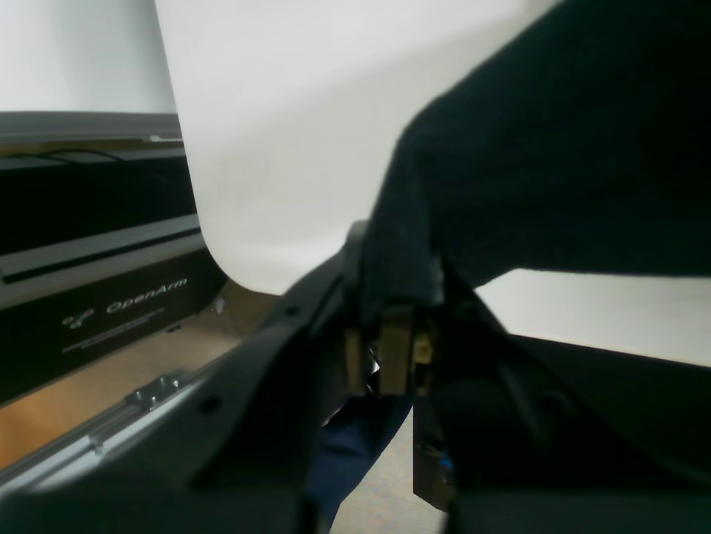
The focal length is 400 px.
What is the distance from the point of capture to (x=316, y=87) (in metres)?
0.222

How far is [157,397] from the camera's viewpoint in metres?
0.478

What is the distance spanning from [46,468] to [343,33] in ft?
1.568

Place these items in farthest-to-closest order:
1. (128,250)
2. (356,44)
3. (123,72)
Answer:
1. (128,250)
2. (123,72)
3. (356,44)

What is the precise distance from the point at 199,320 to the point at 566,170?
5.026 ft

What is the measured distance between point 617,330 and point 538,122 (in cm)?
10.3

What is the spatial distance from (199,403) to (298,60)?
0.206 metres

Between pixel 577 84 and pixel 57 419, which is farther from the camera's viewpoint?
pixel 57 419

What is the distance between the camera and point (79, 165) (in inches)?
36.50

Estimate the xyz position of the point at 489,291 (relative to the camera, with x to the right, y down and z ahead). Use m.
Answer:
(0.072, 0.013, 0.209)

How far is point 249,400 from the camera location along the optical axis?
0.066 m

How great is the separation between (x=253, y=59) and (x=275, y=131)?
4.1cm

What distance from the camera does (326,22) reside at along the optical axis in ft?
0.686

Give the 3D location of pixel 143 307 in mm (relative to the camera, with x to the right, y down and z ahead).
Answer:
(-543, 105, 1081)

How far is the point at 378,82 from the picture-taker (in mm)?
205

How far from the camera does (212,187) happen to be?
28.2 cm

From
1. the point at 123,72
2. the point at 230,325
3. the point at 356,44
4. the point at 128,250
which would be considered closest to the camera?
the point at 356,44

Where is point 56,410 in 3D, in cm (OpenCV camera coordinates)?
(-120.1, 58.0, 170.5)

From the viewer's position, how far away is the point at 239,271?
0.962 ft

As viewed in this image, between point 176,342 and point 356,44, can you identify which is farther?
point 176,342

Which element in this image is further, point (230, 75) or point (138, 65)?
point (138, 65)

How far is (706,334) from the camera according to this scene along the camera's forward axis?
0.156m

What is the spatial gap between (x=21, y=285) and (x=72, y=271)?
8.3cm
